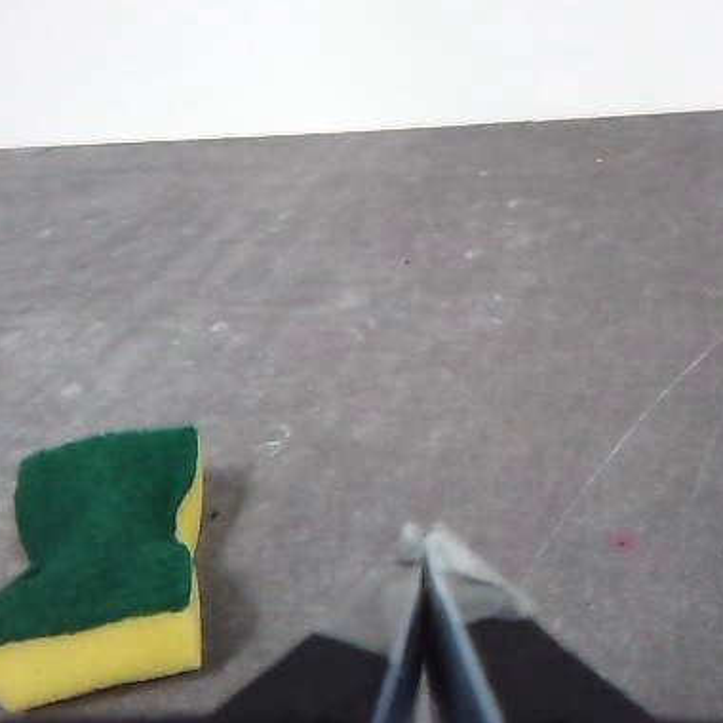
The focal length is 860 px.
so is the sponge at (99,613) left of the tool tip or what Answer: Yes
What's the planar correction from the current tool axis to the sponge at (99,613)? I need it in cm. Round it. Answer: Left by 10 cm, then down by 9 cm
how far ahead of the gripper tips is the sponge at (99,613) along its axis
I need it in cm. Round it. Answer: 12 cm
